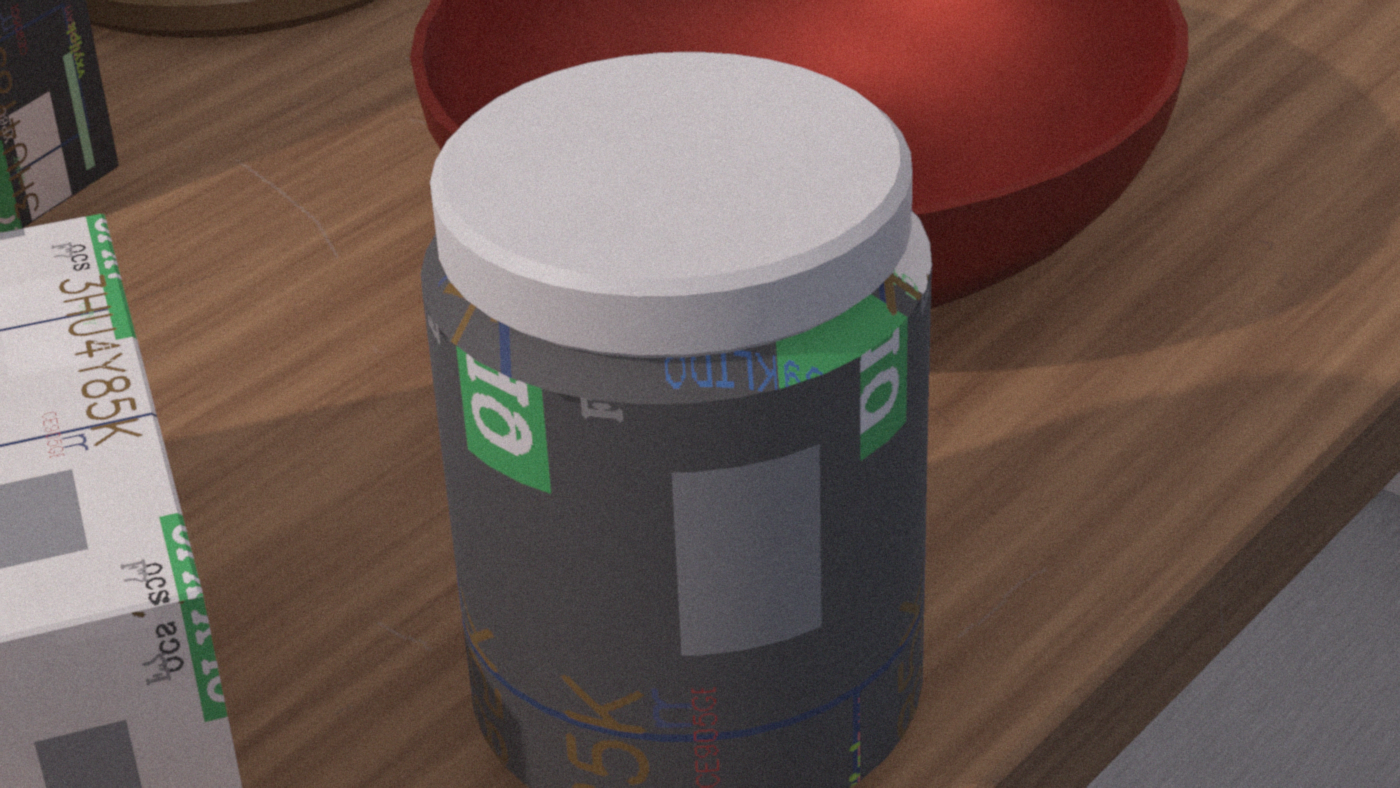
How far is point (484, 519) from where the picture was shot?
1.355ft

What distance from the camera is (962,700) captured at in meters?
0.47

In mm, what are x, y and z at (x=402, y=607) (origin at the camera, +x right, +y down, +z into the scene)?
(-62, 44, 498)

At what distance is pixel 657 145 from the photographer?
0.41m

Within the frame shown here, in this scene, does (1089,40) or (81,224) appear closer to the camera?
(81,224)

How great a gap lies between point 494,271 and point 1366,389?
0.821ft

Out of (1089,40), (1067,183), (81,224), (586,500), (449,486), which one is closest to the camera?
(586,500)

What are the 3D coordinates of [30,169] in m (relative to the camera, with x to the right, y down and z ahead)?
(-0.175, -0.059, 0.627)

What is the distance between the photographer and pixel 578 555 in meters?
0.40

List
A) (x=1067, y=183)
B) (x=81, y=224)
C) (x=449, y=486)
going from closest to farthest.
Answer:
(x=449, y=486) < (x=81, y=224) < (x=1067, y=183)

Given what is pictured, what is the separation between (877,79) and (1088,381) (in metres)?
0.14

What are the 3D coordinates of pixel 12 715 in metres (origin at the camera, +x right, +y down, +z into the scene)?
(-0.113, 0.053, 0.394)

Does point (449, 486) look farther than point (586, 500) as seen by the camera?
Yes

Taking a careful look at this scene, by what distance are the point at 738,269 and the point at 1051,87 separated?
0.911ft

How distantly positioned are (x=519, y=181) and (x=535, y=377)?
0.117ft

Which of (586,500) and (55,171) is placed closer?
(586,500)

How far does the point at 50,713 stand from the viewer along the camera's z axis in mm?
396

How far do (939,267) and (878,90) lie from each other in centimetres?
14.3

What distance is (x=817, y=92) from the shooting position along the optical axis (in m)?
0.42

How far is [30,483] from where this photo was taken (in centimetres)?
41.9

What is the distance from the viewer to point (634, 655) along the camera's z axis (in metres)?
0.41

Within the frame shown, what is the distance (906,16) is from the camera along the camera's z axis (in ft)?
2.17

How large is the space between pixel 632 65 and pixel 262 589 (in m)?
0.15
